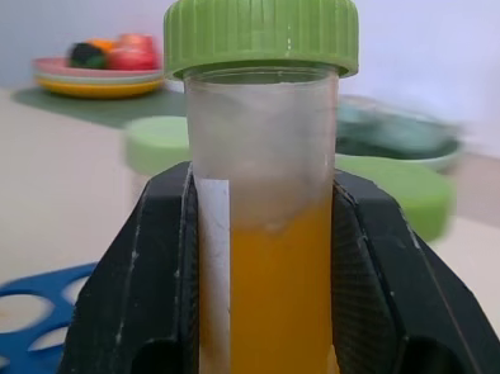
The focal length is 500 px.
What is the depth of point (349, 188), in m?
0.085
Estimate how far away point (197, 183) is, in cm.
8.4
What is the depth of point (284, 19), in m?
0.072
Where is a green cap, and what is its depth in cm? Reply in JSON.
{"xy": [251, 24], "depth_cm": 7.2}
